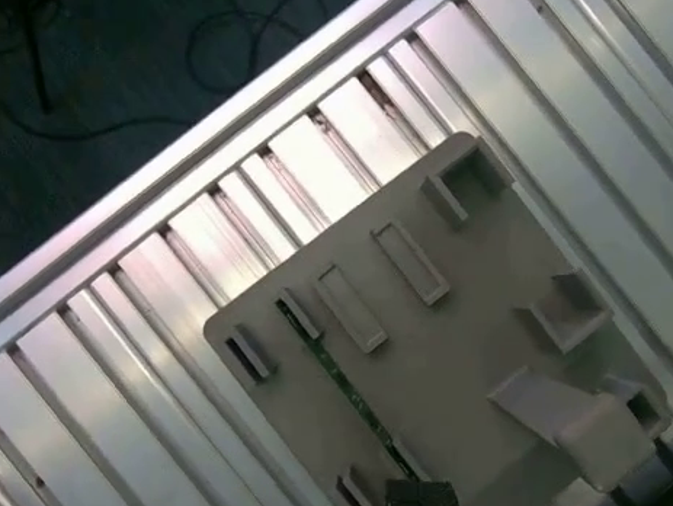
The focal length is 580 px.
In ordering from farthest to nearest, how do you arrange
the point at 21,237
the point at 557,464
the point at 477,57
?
1. the point at 21,237
2. the point at 477,57
3. the point at 557,464

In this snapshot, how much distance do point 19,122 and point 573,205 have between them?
1191 millimetres

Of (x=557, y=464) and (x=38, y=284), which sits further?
(x=38, y=284)

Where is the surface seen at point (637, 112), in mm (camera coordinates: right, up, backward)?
(193, 90, -359)

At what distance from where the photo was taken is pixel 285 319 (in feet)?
1.097

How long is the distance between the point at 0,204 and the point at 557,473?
3.990 feet

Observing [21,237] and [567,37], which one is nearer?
[567,37]

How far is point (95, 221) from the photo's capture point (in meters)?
0.369

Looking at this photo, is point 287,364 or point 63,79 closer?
point 287,364

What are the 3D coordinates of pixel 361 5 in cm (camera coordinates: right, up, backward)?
(1.6, 15.7, -37.3)

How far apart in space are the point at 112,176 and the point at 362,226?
97.8cm

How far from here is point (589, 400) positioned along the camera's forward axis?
8.75 inches

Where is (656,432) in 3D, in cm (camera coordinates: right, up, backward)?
(17.8, -10.0, -30.1)

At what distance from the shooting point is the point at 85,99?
121.6 centimetres

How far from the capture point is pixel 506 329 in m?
0.345

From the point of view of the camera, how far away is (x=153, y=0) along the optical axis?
48.19 inches

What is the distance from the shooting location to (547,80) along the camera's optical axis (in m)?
0.364

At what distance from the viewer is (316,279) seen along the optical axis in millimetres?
342

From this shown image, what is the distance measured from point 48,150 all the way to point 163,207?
98.2 cm

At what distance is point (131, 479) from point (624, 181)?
36.2 cm

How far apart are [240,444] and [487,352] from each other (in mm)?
163

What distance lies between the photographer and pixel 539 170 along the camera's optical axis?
359 millimetres

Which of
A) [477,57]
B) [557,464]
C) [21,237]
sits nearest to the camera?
[557,464]
